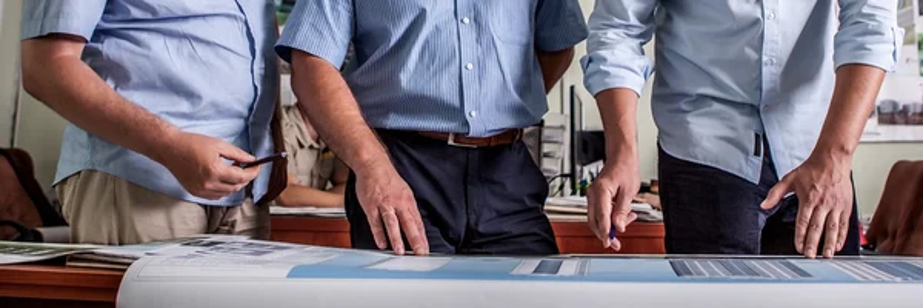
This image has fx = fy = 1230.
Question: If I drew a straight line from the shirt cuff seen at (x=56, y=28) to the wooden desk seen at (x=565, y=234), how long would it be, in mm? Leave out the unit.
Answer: 1450

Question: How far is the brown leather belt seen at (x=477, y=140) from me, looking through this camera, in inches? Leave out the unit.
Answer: 95.1

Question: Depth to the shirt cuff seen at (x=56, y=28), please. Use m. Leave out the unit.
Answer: 2.244

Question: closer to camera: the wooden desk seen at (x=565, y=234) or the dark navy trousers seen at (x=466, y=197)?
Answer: dark navy trousers

